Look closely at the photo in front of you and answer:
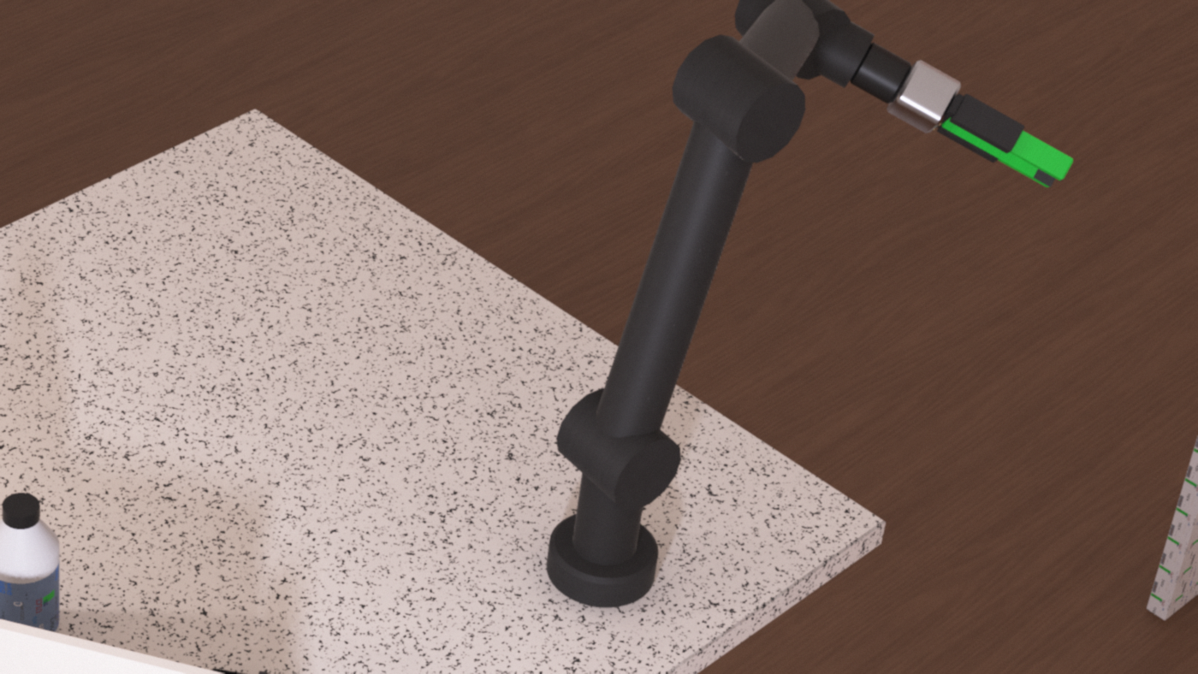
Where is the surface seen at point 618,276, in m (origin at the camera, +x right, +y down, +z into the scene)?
(0.029, -0.089, 4.612)

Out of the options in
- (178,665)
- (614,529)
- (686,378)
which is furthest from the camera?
(686,378)

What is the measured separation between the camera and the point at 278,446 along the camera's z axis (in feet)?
9.222

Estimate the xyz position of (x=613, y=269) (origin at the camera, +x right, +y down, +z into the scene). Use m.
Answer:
(0.022, -0.100, 4.624)

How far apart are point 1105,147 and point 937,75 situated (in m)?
2.280

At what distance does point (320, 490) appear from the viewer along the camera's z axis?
109.03 inches

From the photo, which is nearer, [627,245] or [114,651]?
[114,651]

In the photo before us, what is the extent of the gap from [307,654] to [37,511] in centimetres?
26.5

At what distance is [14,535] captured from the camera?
2499 millimetres

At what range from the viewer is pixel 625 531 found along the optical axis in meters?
2.662

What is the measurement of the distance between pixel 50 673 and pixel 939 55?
9.928ft

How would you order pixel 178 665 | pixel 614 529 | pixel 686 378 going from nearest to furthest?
1. pixel 178 665
2. pixel 614 529
3. pixel 686 378

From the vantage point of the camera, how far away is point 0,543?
8.215 feet

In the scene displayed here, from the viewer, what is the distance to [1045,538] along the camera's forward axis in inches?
167.30

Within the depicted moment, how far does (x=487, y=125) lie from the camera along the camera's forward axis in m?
4.887

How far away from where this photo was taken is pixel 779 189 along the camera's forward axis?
483.7 centimetres

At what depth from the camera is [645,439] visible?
259.5 centimetres

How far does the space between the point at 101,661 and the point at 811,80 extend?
112.40 inches

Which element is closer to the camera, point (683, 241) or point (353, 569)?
point (683, 241)

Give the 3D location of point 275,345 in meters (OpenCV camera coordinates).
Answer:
(-0.304, 0.008, 2.924)

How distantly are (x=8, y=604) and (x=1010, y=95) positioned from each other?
290.9 centimetres

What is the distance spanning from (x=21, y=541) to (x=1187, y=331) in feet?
8.367
